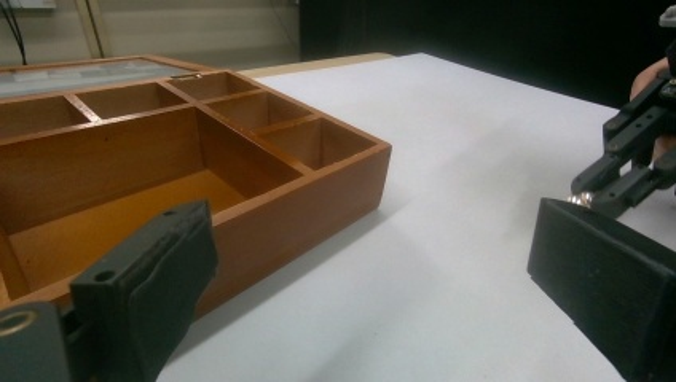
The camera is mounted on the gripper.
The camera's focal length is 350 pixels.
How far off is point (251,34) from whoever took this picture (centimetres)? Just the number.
156.1
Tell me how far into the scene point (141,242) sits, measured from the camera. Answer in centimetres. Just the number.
6.8
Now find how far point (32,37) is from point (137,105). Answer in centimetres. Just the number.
119.3
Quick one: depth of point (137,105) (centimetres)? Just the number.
27.4
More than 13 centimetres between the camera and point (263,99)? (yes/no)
Yes
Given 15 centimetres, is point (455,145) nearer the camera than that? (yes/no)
No
